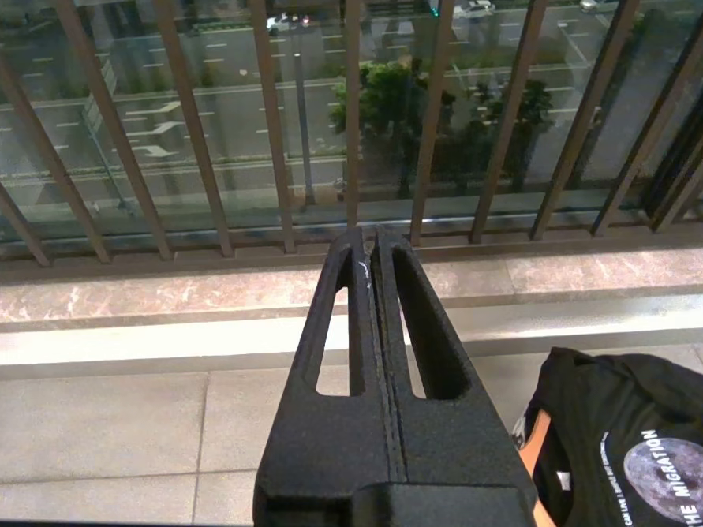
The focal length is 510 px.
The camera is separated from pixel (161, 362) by 116.2 cm.
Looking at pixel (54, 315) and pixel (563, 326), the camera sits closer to pixel (54, 315).
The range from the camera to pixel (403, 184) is 96.6 cm.
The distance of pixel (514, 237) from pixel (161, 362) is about 81.9 cm.
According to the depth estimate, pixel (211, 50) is 72.1 cm from the camera.
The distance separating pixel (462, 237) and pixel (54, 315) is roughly 82.8 cm.
